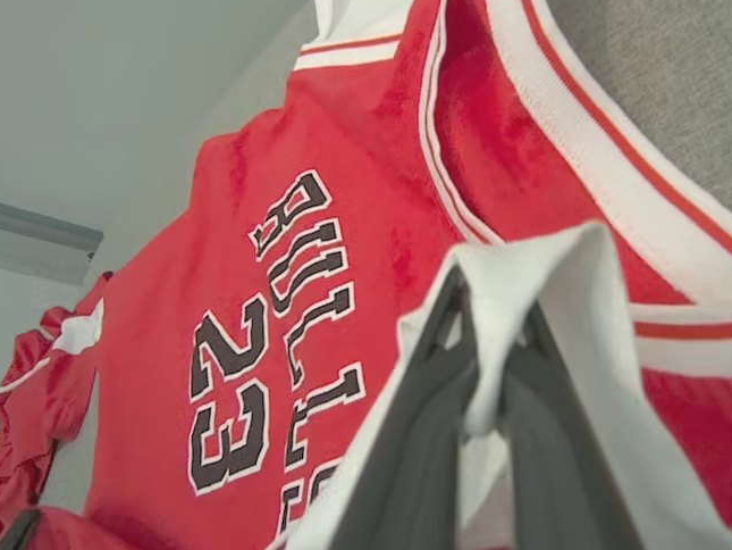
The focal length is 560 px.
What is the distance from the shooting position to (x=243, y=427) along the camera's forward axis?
0.27 meters

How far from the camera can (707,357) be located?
0.12 metres

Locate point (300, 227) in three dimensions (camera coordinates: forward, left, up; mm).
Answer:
(261, 29, 22)

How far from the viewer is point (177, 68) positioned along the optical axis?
0.83 metres

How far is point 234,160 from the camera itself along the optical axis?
0.34 metres

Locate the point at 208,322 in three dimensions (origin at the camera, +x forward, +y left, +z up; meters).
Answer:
(0.322, 0.082, -0.025)

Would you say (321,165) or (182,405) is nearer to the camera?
(321,165)

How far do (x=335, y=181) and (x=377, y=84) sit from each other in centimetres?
4.6

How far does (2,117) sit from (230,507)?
872mm

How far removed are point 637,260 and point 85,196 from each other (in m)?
1.11

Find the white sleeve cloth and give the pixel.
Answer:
[580, 302]

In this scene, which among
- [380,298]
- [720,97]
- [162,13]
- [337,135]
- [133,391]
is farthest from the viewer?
[162,13]

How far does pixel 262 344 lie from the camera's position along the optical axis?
0.884 feet

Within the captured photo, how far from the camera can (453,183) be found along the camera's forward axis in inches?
7.22

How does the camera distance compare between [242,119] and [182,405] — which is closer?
[182,405]

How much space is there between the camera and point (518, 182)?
0.578 feet

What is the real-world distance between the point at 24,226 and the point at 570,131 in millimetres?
1133

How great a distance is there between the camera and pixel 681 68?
0.15 m
